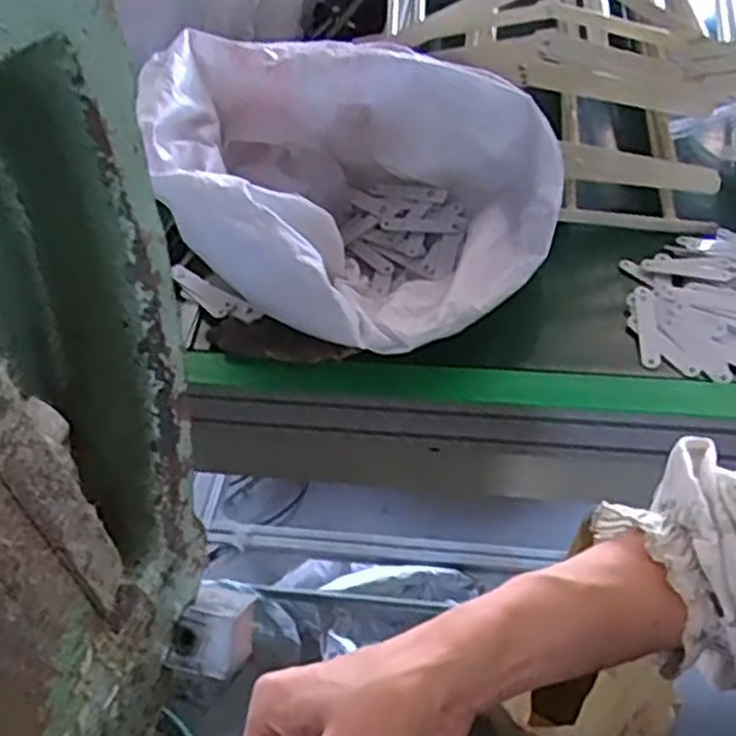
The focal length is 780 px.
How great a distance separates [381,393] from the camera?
74.7cm

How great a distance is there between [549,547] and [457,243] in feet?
2.358

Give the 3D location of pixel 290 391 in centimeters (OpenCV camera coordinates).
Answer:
(-7.5, 2.3, 75.8)

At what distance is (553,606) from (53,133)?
0.270m

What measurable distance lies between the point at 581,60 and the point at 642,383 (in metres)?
0.385

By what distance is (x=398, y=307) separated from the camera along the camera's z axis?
28.00 inches

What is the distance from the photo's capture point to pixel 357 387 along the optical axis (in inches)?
29.52

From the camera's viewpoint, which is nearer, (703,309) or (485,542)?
(703,309)

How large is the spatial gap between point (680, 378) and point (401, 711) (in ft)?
1.722

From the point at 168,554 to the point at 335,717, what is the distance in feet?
0.430

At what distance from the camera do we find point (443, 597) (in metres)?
1.371

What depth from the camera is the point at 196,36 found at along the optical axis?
73.2 centimetres

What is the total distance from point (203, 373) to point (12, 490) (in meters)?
0.644

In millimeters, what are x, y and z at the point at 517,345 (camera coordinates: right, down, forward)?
(167, -25, 869)

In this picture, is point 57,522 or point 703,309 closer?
point 57,522

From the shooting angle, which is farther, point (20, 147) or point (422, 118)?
point (422, 118)

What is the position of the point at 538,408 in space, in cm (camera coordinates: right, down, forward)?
(16.0, 3.8, 72.7)

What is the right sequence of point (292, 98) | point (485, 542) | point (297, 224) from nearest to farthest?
1. point (297, 224)
2. point (292, 98)
3. point (485, 542)

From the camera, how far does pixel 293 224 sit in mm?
649

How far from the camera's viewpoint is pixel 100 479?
218 millimetres

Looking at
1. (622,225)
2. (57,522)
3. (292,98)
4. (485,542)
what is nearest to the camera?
(57,522)

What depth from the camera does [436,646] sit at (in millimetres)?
321

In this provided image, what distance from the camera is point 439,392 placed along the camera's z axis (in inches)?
29.14
